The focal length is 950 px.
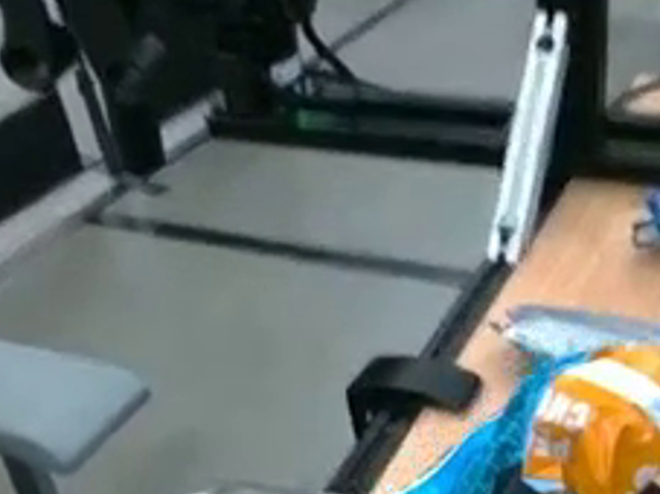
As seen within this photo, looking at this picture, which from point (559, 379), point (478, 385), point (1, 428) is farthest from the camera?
point (1, 428)

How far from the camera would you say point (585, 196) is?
0.577 meters

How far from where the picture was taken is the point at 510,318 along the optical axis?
447mm

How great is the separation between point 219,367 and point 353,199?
72.3cm

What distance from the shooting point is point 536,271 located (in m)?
0.516

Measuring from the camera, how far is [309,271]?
226.3 centimetres

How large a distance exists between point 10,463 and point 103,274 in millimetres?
1591

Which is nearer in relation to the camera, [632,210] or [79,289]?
[632,210]

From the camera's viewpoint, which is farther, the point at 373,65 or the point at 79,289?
the point at 373,65

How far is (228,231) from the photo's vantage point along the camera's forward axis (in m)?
2.491

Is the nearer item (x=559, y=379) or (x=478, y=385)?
(x=559, y=379)

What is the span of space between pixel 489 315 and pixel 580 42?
0.597ft

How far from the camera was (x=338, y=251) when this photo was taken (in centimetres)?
232.1

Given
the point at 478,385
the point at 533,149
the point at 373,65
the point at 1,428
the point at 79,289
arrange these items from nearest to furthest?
the point at 478,385 < the point at 533,149 < the point at 1,428 < the point at 79,289 < the point at 373,65

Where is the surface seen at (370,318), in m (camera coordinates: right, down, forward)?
(0.093, 0.155, 2.059)

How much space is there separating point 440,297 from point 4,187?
1.158 m

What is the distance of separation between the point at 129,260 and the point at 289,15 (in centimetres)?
182.6

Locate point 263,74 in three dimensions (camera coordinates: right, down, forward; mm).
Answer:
(-42, -118, 686)

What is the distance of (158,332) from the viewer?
2.140m

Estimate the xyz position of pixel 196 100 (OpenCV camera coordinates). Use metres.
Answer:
(-0.080, -0.090, 0.626)

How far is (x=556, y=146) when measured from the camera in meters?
0.582

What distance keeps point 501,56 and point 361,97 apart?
237.6 centimetres

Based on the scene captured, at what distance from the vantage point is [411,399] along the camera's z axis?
0.438 meters
